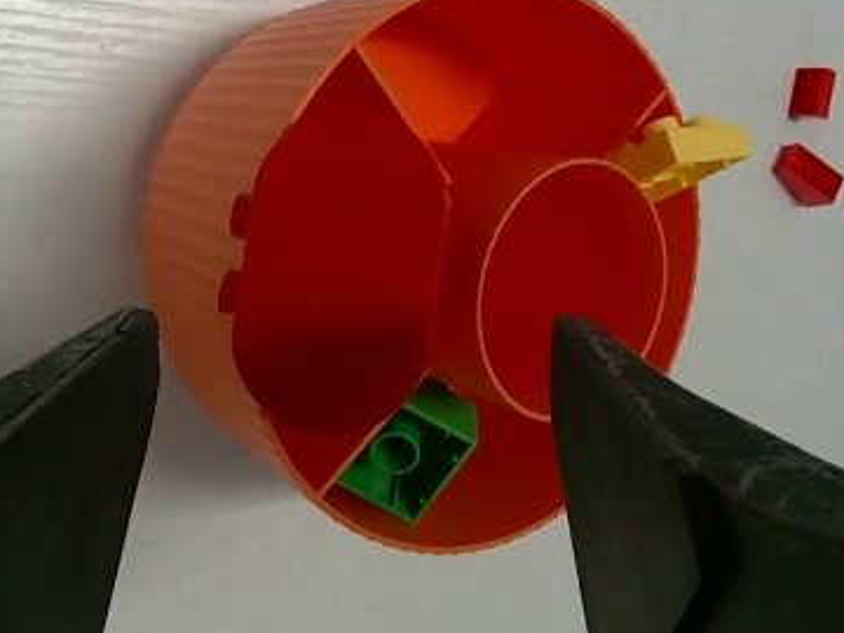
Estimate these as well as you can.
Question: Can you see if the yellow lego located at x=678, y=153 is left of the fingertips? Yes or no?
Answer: no

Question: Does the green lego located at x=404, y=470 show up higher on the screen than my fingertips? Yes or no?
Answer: no

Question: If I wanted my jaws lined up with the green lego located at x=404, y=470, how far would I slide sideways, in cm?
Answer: right 1.1 cm

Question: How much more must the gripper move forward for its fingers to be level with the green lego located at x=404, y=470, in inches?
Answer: approximately 0.9 in

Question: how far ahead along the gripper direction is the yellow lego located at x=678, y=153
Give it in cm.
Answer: approximately 8.1 cm

